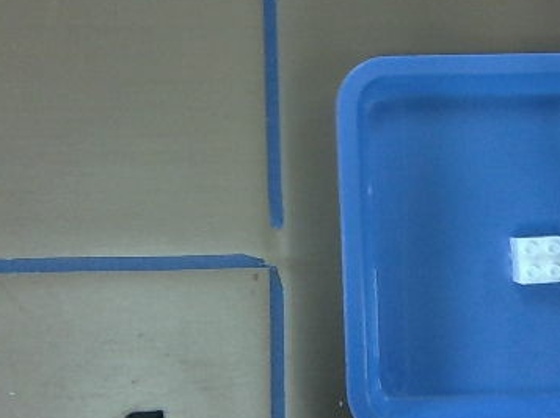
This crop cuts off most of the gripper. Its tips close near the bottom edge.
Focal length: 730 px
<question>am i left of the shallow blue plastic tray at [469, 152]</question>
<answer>Yes</answer>
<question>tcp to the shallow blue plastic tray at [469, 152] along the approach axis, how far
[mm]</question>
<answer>Estimated 380 mm.</answer>
